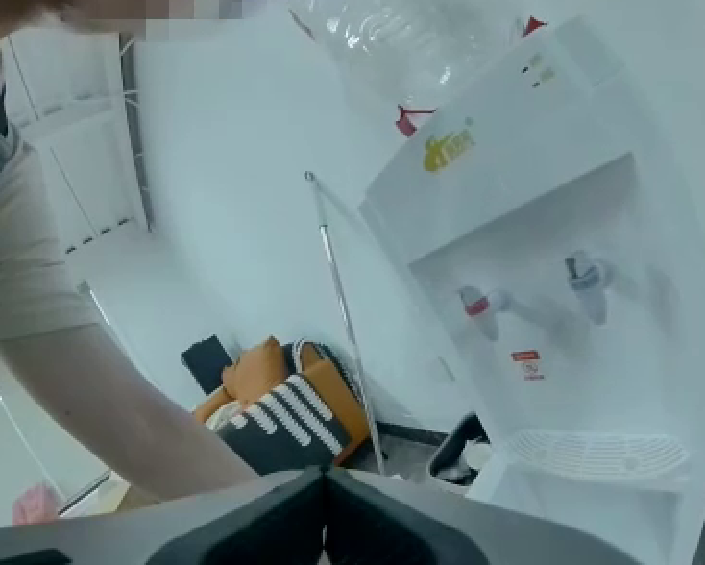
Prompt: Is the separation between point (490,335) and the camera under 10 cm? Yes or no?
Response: No

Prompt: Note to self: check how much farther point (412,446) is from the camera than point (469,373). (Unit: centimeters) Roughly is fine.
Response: ~76 cm

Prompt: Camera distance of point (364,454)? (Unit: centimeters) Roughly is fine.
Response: ~110 cm

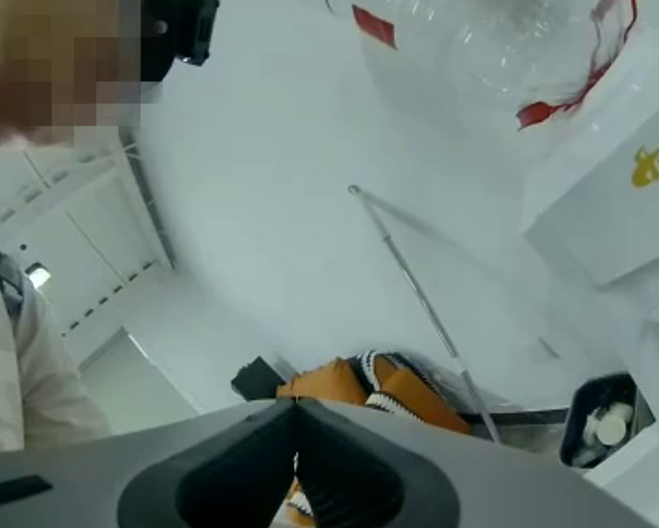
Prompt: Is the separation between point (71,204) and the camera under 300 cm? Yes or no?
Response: Yes

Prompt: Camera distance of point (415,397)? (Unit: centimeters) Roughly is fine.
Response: ~98 cm

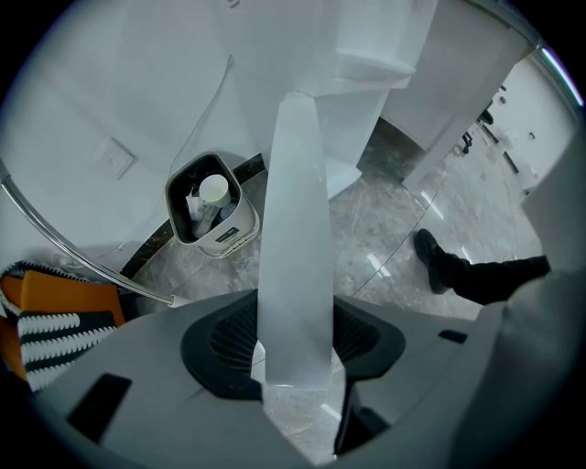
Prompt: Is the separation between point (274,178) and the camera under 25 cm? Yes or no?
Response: Yes

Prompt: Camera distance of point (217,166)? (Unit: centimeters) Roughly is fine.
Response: ~36 cm

